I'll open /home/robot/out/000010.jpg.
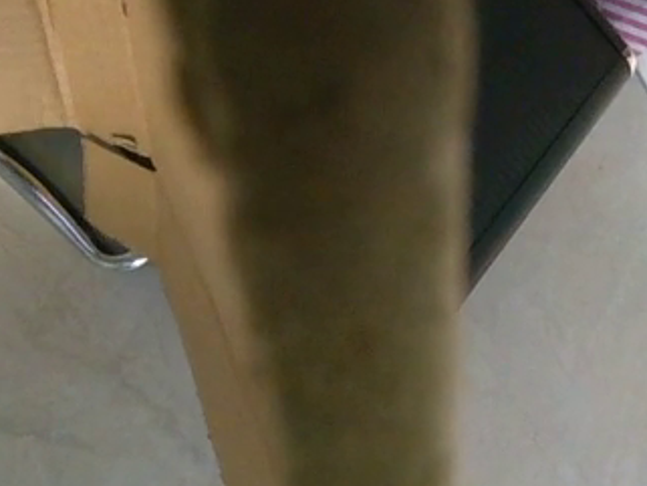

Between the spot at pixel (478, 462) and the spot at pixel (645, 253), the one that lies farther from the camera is the spot at pixel (645, 253).
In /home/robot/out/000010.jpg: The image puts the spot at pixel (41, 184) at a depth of thirty-two centimetres.
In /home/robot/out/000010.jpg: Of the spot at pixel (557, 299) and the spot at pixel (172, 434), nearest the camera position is the spot at pixel (172, 434).
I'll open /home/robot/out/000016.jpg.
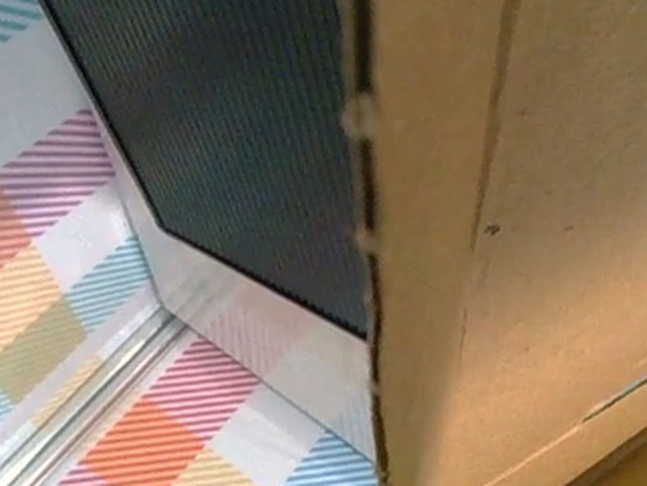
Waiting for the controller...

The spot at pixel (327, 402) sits seventy centimetres from the camera.
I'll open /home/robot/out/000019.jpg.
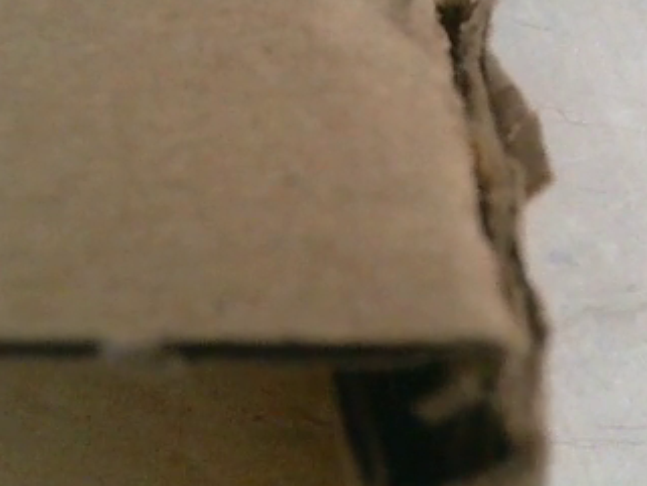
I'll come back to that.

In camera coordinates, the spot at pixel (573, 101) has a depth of thirty-three centimetres.
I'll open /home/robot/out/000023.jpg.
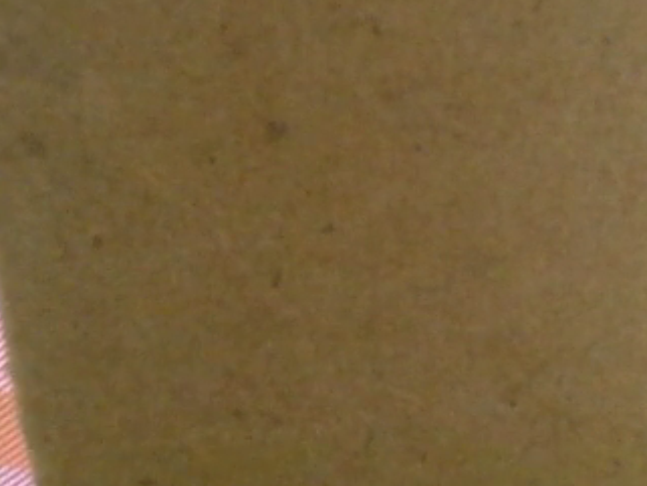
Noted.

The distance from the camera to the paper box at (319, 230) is five centimetres.
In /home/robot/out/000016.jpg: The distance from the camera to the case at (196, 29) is twenty-seven centimetres.
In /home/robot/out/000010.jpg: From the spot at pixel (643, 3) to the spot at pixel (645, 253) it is fourteen centimetres.
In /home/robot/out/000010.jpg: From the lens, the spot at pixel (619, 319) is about forty-two centimetres away.
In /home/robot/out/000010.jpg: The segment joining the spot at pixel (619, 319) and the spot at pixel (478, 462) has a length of twelve centimetres.
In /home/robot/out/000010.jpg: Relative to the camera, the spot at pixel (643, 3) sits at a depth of forty-four centimetres.
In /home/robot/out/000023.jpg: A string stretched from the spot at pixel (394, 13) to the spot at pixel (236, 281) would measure two centimetres.
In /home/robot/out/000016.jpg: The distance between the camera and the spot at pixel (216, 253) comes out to forty-one centimetres.
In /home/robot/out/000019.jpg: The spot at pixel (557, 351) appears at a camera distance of thirty-one centimetres.
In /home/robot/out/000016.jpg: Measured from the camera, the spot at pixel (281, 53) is twenty-five centimetres away.
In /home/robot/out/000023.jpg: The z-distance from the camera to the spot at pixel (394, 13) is five centimetres.
